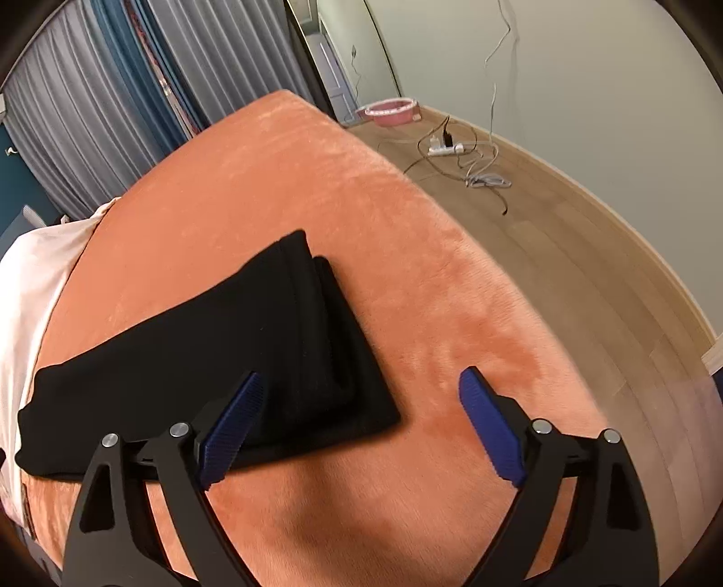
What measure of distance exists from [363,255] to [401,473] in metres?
0.146

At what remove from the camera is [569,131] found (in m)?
0.694

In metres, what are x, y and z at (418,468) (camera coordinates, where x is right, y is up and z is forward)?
(0.028, -0.082, 0.112)

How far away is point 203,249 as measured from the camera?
28.0 cm

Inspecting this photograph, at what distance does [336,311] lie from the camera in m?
0.170

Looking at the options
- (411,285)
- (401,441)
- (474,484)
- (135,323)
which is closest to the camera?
(474,484)

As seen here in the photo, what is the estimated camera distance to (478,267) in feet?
0.556

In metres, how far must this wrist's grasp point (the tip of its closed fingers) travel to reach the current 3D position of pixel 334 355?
0.023

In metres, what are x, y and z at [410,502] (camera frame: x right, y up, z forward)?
(0.024, -0.097, 0.103)

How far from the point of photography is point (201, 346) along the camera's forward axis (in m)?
0.177

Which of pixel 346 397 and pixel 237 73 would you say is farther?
pixel 237 73

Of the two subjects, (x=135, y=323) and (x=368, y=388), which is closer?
(x=368, y=388)

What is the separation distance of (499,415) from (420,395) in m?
0.060

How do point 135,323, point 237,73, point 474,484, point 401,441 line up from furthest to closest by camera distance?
point 237,73, point 135,323, point 401,441, point 474,484

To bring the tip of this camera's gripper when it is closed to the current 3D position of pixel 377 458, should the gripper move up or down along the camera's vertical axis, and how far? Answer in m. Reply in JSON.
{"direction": "down", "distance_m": 0.043}

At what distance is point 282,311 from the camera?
0.166m

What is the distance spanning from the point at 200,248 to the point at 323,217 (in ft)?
0.519

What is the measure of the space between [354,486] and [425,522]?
4.0 centimetres

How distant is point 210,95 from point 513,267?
6.672 ft

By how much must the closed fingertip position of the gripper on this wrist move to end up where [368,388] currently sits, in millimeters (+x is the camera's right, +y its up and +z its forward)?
(3, -10, 5)

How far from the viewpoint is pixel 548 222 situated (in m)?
0.853

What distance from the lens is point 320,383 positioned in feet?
0.415

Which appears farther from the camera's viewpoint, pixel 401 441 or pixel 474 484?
pixel 401 441

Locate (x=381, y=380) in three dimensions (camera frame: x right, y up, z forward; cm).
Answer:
(1.1, -4.3, 13.7)

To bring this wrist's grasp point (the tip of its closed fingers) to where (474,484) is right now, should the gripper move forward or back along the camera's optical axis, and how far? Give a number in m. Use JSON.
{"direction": "back", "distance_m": 0.030}

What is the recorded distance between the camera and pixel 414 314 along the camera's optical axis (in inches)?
6.40

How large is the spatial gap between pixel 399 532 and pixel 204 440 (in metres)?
0.097
